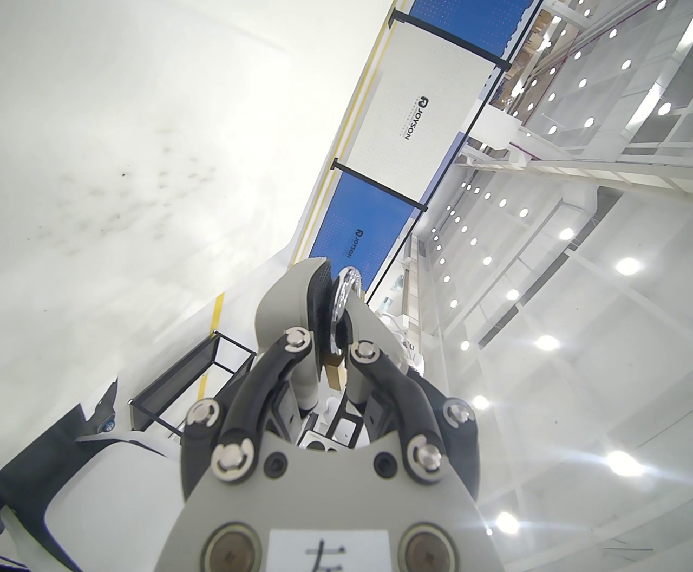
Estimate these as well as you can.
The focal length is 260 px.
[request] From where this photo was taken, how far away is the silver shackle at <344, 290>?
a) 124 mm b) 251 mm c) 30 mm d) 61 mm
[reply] a
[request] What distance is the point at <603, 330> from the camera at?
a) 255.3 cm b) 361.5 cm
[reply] b
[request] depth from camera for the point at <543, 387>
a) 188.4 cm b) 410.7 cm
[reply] b
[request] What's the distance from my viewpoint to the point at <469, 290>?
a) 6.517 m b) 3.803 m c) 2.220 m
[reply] a
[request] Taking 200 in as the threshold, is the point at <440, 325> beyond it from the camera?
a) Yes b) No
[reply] a
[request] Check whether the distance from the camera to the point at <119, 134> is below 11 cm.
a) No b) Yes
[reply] a
